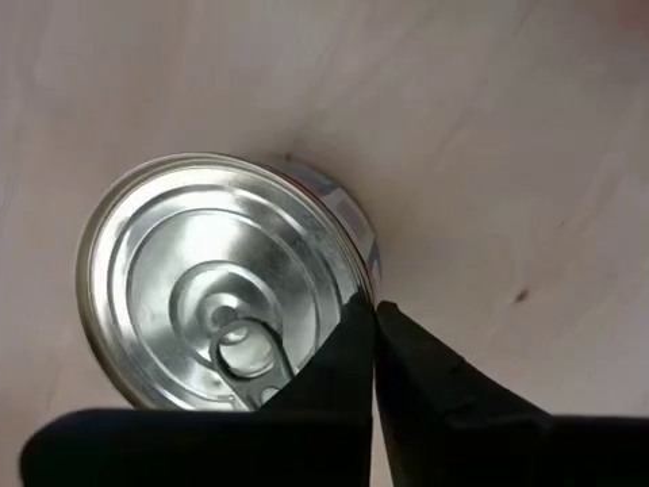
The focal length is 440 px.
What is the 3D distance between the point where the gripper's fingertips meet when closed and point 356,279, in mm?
11

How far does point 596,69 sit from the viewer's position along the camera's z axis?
0.391 feet

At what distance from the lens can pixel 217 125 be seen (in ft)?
0.487

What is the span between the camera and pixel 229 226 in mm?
117

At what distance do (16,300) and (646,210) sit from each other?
0.796ft

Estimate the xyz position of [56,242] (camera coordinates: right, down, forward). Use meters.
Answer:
(-0.111, 0.000, 0.179)

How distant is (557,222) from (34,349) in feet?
0.729

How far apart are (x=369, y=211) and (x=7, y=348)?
185 millimetres

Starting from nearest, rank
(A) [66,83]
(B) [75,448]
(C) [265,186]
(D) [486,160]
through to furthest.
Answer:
(B) [75,448] < (C) [265,186] < (D) [486,160] < (A) [66,83]

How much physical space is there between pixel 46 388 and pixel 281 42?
19.0 centimetres

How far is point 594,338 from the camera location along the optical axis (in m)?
0.139

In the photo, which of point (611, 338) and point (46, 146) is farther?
point (46, 146)

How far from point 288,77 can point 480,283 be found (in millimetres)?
90

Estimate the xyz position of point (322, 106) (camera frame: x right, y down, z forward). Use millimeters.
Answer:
(-1, -43, 139)

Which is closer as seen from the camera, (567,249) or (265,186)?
(265,186)

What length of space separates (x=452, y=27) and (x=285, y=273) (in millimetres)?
84

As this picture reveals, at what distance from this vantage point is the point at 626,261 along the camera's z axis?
131mm

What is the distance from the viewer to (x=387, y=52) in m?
0.130

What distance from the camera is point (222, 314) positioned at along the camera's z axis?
12.3 centimetres

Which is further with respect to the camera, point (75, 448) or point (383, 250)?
point (383, 250)

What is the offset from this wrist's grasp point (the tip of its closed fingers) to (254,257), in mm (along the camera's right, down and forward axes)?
(-27, -16, 9)

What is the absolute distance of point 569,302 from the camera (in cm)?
13.8

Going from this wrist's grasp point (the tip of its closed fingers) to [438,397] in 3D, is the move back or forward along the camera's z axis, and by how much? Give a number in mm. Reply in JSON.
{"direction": "back", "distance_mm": 48}

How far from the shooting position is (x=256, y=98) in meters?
0.143

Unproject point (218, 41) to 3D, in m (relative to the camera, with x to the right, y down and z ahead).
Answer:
(-0.034, -0.065, 0.141)

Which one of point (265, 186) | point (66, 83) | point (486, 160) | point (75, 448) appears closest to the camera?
point (75, 448)

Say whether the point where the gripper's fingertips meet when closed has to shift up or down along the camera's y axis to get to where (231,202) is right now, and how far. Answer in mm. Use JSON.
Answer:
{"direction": "up", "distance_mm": 31}
